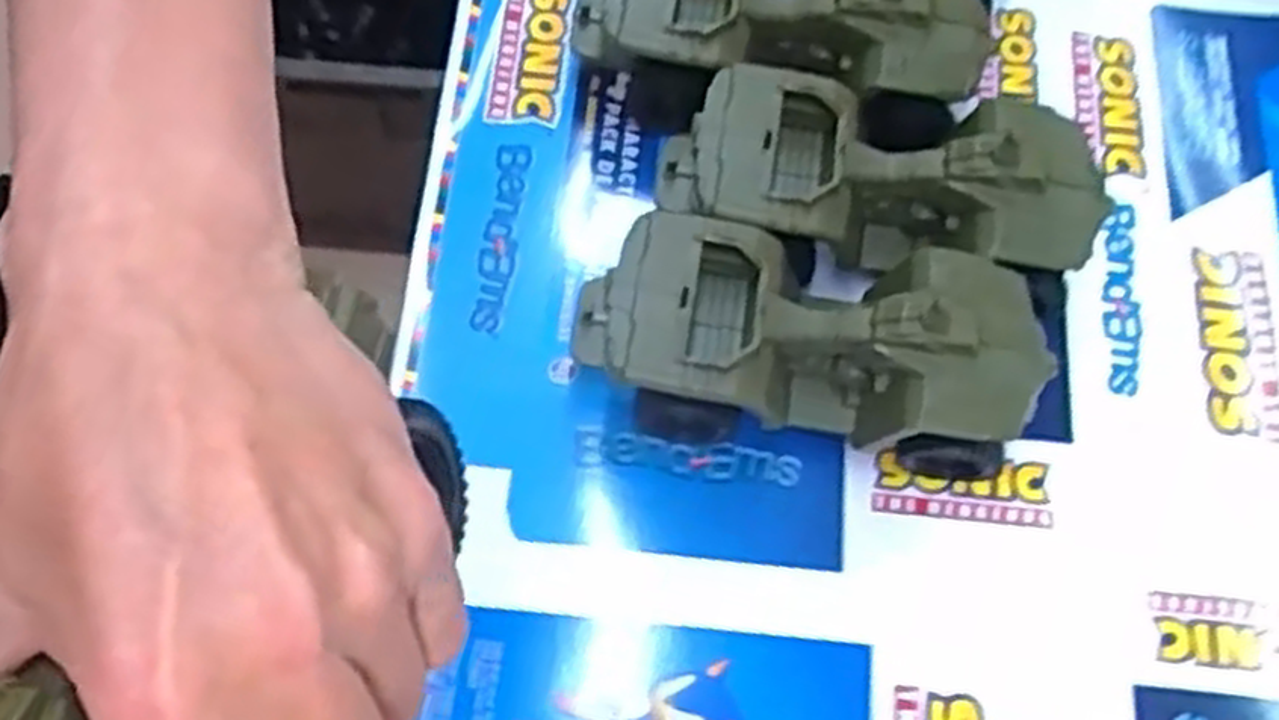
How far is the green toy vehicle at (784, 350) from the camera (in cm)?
49.0
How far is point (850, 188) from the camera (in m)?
0.48
